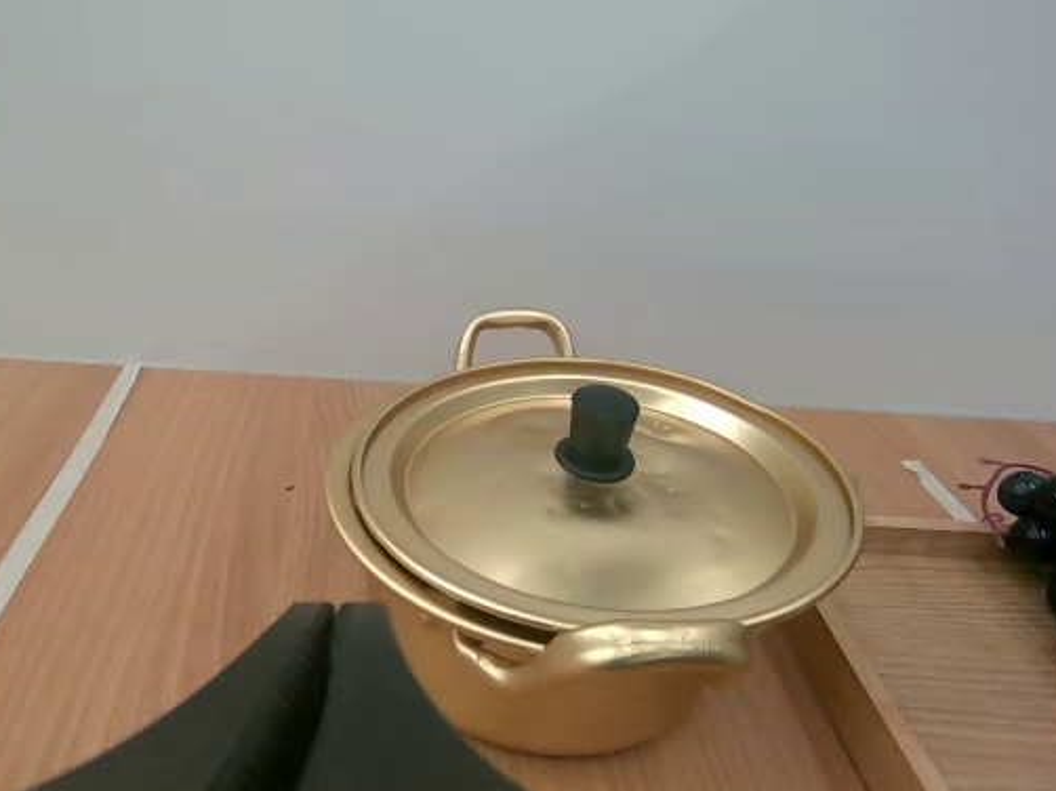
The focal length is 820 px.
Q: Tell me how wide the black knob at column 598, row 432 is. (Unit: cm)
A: Approximately 2.0 cm.
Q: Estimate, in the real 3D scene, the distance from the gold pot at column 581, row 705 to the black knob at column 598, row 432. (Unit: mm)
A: Approximately 85 mm.
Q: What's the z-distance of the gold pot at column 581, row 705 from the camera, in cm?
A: Approximately 24.1 cm.
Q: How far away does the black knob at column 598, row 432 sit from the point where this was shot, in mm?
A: Approximately 267 mm.
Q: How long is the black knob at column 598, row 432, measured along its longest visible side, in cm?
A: Approximately 3.4 cm.
